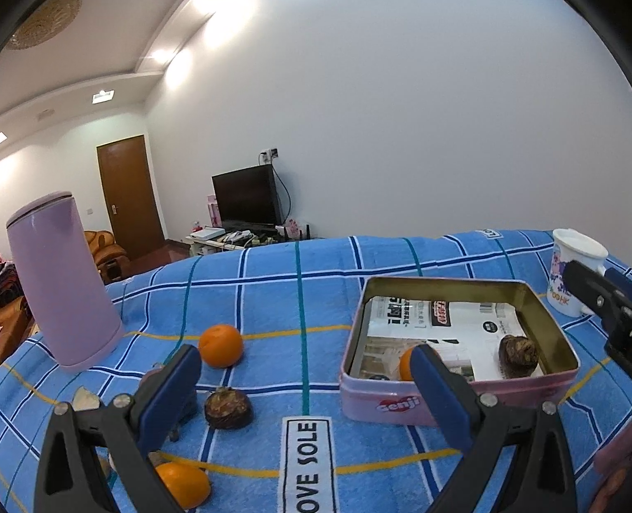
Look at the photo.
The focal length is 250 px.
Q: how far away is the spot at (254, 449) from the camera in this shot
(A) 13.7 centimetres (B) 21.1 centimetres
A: (A) 13.7 centimetres
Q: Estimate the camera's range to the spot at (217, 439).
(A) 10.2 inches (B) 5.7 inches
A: (B) 5.7 inches
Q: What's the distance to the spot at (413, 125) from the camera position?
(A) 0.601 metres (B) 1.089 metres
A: (B) 1.089 metres
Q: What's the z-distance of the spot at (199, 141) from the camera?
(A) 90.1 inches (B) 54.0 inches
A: (A) 90.1 inches
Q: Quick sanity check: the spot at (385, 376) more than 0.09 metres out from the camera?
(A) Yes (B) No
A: (A) Yes
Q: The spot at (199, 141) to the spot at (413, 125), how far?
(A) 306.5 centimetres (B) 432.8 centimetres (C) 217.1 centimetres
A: (C) 217.1 centimetres
